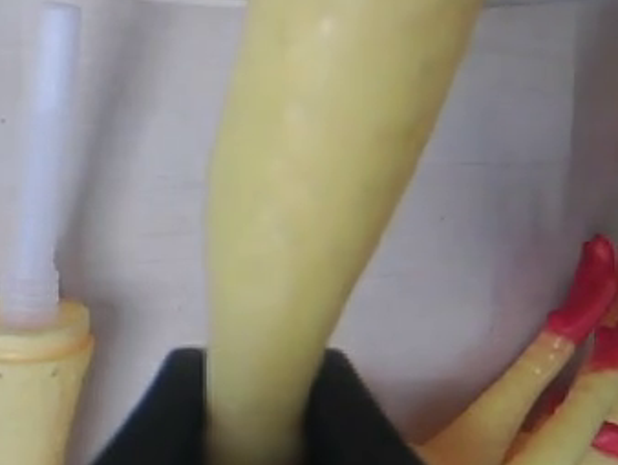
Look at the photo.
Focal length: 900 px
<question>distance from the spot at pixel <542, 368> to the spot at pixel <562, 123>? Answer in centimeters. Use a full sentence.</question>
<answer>The direct distance between the spot at pixel <542, 368> and the spot at pixel <562, 123> works out to 9.2cm.</answer>
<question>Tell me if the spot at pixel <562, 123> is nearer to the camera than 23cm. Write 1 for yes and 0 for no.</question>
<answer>0</answer>
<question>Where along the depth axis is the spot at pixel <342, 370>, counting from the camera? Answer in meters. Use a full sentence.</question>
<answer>In this image, the depth of the spot at pixel <342, 370> is roughly 0.111m.</answer>
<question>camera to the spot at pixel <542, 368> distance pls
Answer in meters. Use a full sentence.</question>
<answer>The depth of the spot at pixel <542, 368> is 0.339m.</answer>
